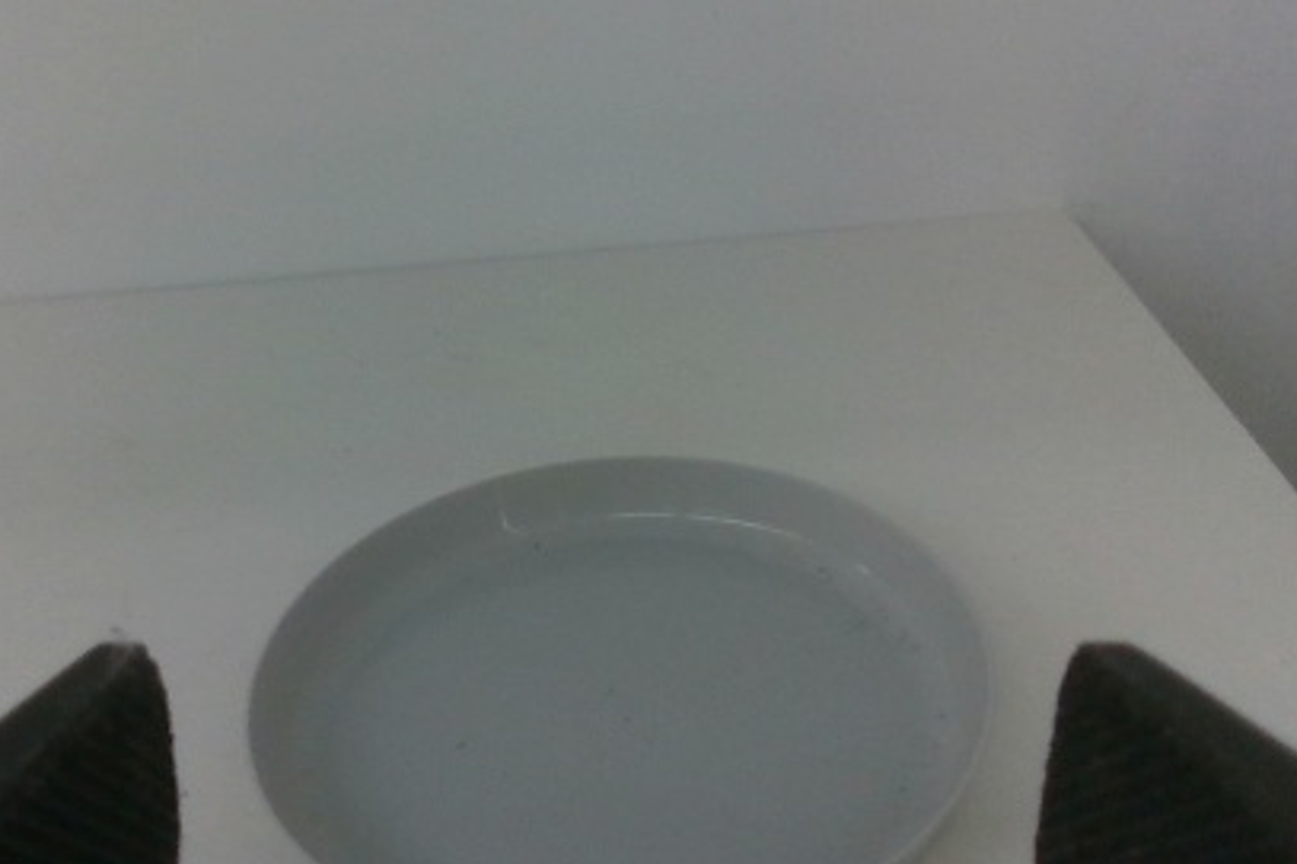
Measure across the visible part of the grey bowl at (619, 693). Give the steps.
Real size ≈ 18.1 cm
Opposite edges: (253, 701), (986, 701)
Apparent size = 986 - 253 = 733 px
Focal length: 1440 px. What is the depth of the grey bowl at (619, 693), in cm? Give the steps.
Distance from the camera = focal length · real size / apparent size = 1440 · 18.1 / 733 = 35.6 cm
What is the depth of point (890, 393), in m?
0.510
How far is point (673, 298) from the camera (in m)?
0.592
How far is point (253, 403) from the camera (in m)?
0.540
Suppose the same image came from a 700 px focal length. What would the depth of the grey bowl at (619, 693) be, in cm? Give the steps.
Distance from the camera = focal length · real size / apparent size = 700 · 18.1 / 733 = 17.3 cm
